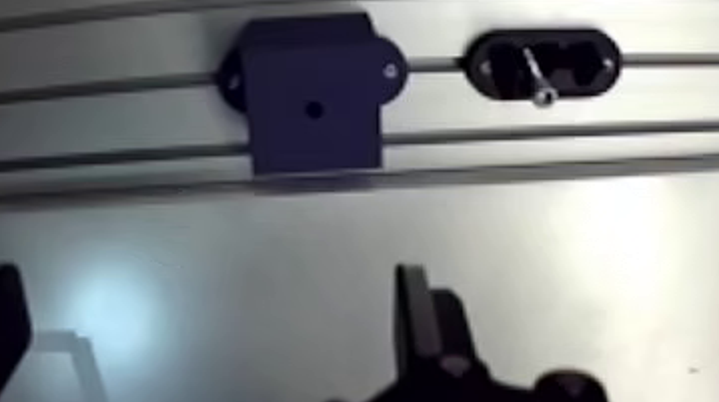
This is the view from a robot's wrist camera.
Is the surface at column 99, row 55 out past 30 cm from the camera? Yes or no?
Yes
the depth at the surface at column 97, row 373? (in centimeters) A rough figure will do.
57 cm
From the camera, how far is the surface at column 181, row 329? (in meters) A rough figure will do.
0.55 m
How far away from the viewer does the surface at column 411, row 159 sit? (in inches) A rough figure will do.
20 in
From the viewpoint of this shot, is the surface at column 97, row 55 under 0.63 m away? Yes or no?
Yes
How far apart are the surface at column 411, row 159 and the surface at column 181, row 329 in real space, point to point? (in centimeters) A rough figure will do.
21 cm
